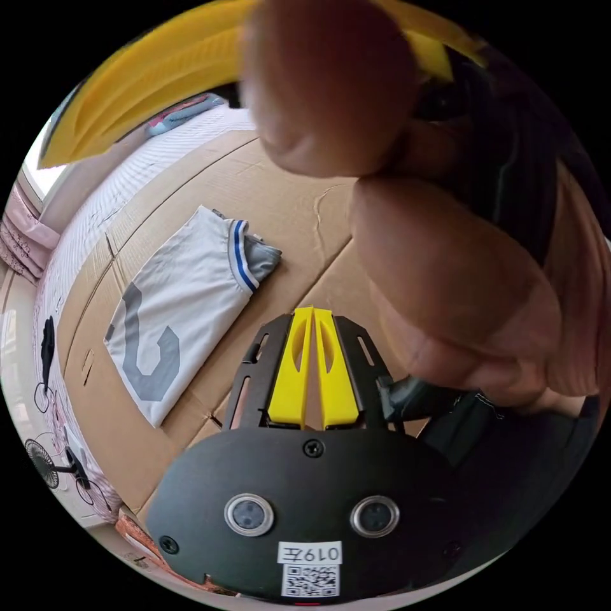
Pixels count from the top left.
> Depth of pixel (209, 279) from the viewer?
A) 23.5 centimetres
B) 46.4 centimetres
A
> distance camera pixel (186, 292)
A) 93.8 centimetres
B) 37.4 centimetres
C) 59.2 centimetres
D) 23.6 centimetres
D
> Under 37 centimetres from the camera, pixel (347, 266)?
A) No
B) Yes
B
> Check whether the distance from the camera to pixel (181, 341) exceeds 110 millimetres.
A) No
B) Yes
B
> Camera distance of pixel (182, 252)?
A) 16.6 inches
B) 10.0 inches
B
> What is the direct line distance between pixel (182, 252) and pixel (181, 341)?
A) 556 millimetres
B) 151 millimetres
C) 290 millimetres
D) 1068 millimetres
B
